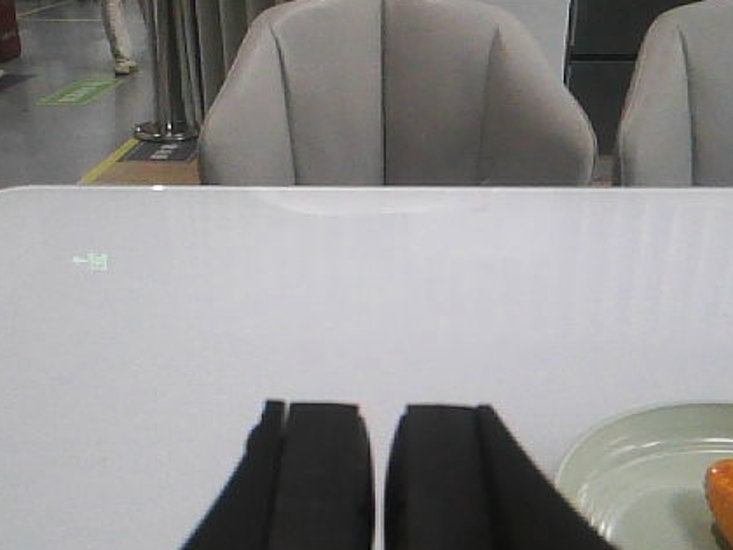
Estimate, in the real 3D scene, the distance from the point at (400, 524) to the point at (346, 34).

approximately 109.0 cm

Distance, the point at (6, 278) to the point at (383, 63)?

approximately 64.0 cm

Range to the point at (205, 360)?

approximately 53.7 cm

